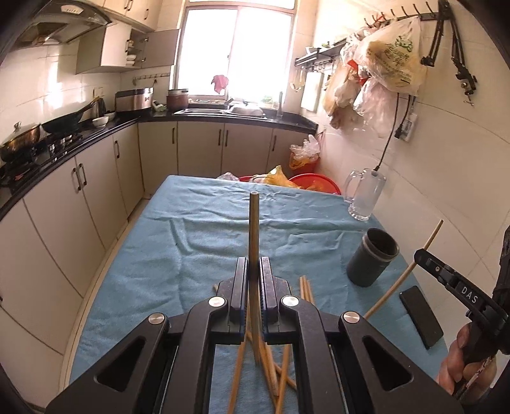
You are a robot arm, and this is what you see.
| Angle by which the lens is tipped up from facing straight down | 57° |
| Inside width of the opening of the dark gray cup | 72mm |
